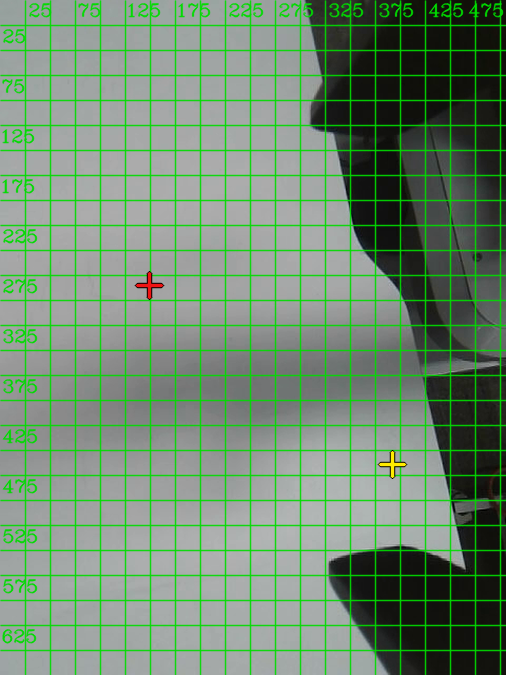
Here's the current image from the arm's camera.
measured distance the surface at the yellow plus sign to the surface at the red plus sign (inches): 6.6
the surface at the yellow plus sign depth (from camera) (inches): 13.8
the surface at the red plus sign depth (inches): 14.4
